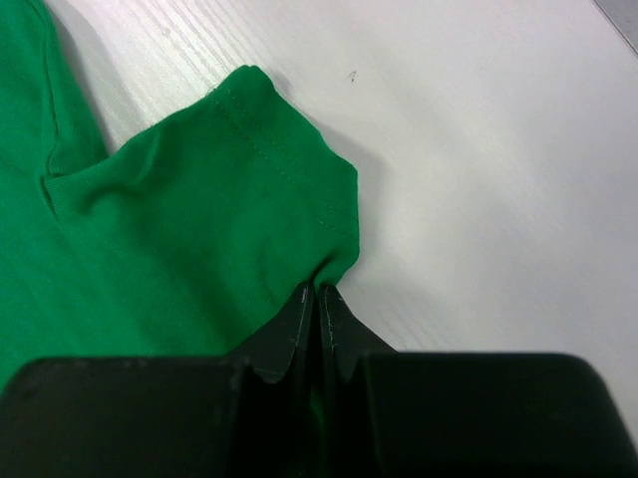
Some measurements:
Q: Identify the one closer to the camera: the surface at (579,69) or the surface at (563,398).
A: In the comparison between the surface at (579,69) and the surface at (563,398), the closer to the camera is the surface at (563,398).
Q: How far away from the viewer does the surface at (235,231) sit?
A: From the look of it, the surface at (235,231) is 0.150m from the camera.
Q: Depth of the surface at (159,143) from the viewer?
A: From the viewpoint of this photo, the surface at (159,143) is 0.143m away.
